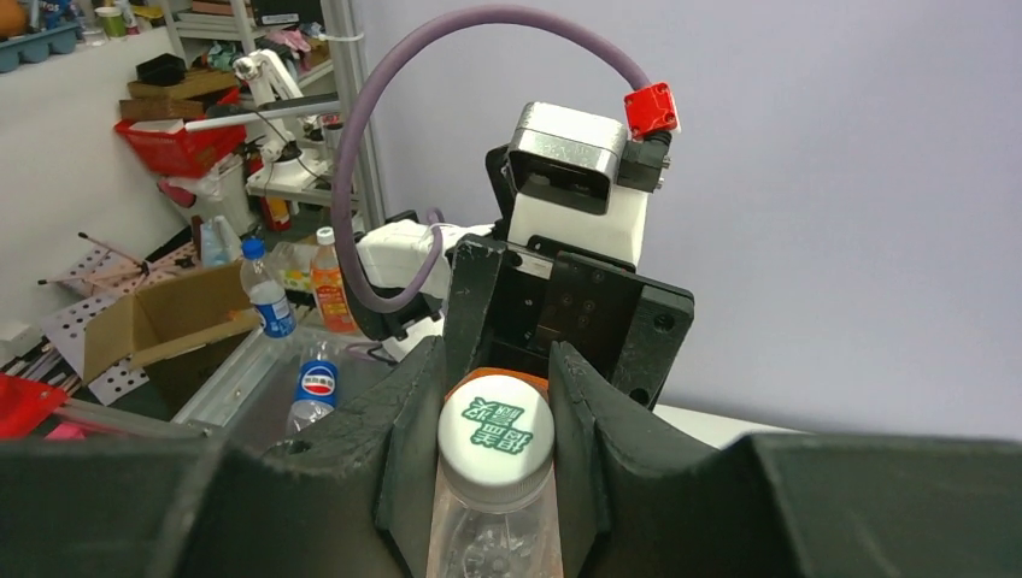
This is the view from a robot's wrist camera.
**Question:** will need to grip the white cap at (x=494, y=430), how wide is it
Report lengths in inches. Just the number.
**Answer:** 1.0

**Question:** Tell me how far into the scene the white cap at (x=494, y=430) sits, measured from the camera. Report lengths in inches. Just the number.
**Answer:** 4.9

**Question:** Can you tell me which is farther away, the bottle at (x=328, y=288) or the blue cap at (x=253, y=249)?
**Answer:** bottle

